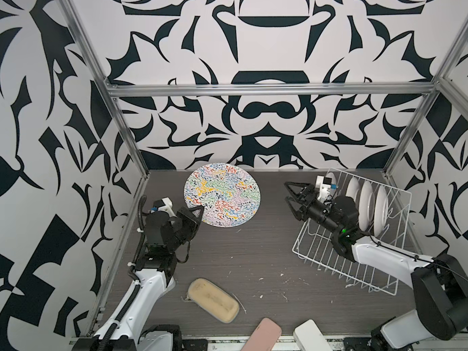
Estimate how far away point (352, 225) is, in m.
0.684
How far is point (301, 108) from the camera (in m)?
1.053
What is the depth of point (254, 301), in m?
0.856
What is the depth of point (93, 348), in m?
0.431
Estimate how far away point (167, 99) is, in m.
1.004
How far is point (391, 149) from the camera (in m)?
1.177
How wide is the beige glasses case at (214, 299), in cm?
8.2
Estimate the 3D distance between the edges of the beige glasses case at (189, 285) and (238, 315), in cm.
18.7
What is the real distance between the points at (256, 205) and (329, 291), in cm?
38.2
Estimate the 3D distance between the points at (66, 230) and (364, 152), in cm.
121.4
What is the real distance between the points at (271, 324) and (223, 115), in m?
0.801
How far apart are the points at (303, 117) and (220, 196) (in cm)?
50.5
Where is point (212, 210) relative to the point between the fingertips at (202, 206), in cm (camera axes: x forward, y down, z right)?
0.3, 1.2, 3.1
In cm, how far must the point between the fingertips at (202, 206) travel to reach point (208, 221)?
5.6
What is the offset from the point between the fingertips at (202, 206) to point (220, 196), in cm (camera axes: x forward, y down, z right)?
3.8, -3.3, 5.2
